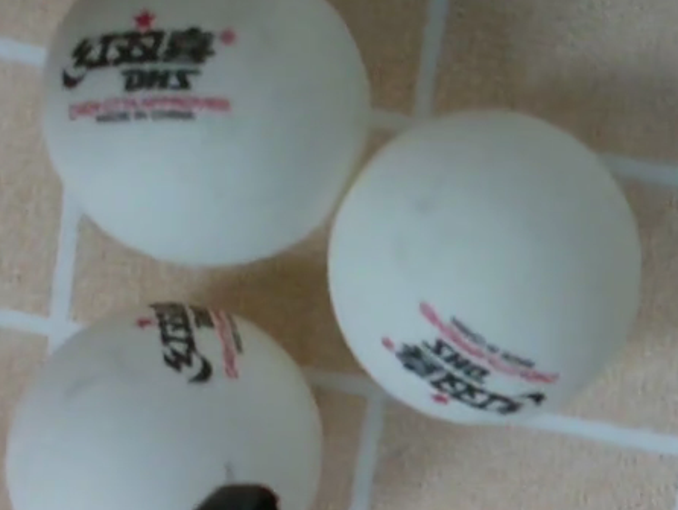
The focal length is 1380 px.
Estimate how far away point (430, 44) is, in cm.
18.8
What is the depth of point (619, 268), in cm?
16.3
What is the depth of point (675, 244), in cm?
19.2
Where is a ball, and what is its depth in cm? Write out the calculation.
Location: (487, 227)
Opposite edges: (329, 267), (640, 267)
Size in the image = 640 - 329 = 311 px
True size: about 3.7 cm
Distance = focal length * true size / size in the image = 1380 * 3.7 / 311 = 16.4 cm
